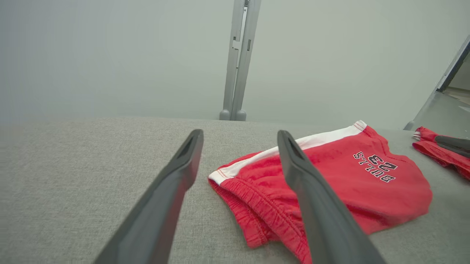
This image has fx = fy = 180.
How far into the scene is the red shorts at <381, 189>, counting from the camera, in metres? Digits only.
0.219
